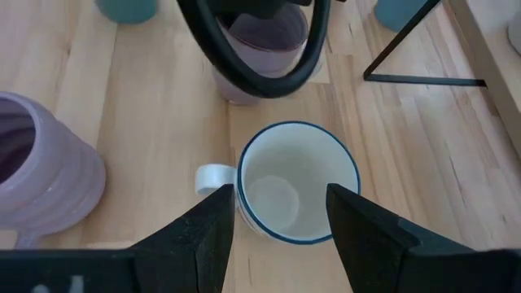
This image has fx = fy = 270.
Input: Which side of the white mug near (x=295, y=158) is the inner side, facing the pale purple mug near (x=51, y=165), in the image, left or right? Answer in JSON.
Output: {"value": "left"}
Input: Is pulling the pale purple mug near (x=51, y=165) to the left in the photo a way to move it away from the white mug near (x=295, y=158)? Answer in JSON.
Output: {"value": "yes"}
